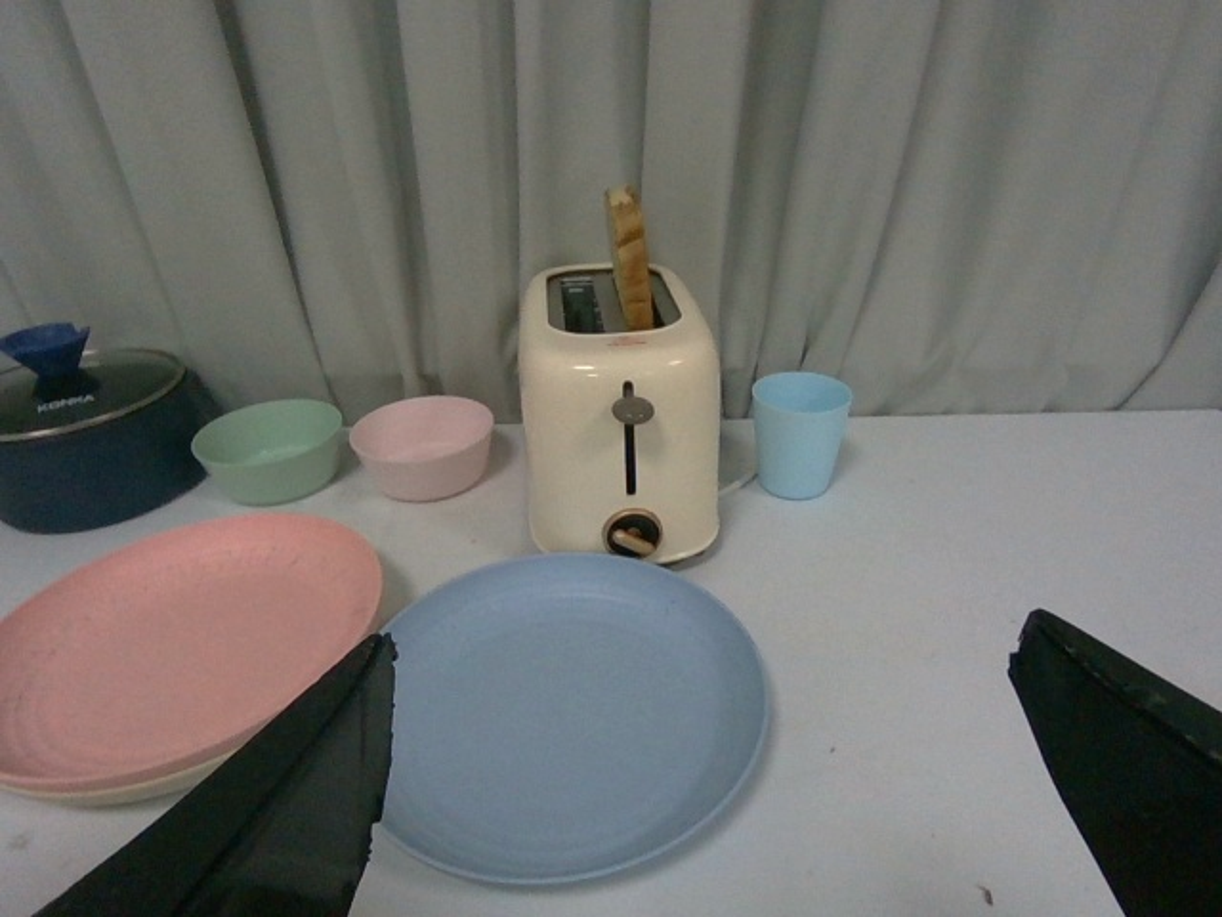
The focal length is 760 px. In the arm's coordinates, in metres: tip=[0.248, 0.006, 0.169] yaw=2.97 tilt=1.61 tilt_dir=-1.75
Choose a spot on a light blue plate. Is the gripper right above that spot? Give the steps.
Light blue plate: pixel (583, 696)
Spot straight below the gripper: below the image
Gap right in the image ~ -0.031 m
Gap up in the image ~ 0.241 m
Image right, in the arm's axes = (cos(yaw), sin(yaw)) = (cos(2.97), sin(2.97)) = (-0.985, 0.171)
Image up, in the arm's axes = (-sin(yaw), cos(yaw)) = (-0.171, -0.985)
Move = gap right * image right + gap up * image up = -0.031 * (-0.985, 0.171) + 0.241 * (-0.171, -0.985) = (-0.011, -0.243) m
New position = tip + move = (0.248, 0.006) + (-0.011, -0.243) = (0.237, -0.237) m
Length of the move = sqrt((-0.011)**2 + (-0.243)**2) = 0.243 m
Lined up (within 0.02 m)? 0.243 >= 0.02, so no
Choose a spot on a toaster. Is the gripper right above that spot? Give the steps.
Toaster: pixel (621, 405)
Spot straight below the gripper: below the image
Gap right in the image ~ -0.005 m
Gap up in the image ~ 0.334 m
Image right, in the arm's axes = (cos(yaw), sin(yaw)) = (cos(2.97), sin(2.97)) = (-0.985, 0.171)
Image up, in the arm's axes = (-sin(yaw), cos(yaw)) = (-0.171, -0.985)
Move = gap right * image right + gap up * image up = -0.005 * (-0.985, 0.171) + 0.334 * (-0.171, -0.985) = (-0.052, -0.330) m
New position = tip + move = (0.248, 0.006) + (-0.052, -0.330) = (0.196, -0.324) m
Length of the move = sqrt((-0.052)**2 + (-0.330)**2) = 0.334 m
Lined up (within 0.02 m)? 0.334 >= 0.02, so no
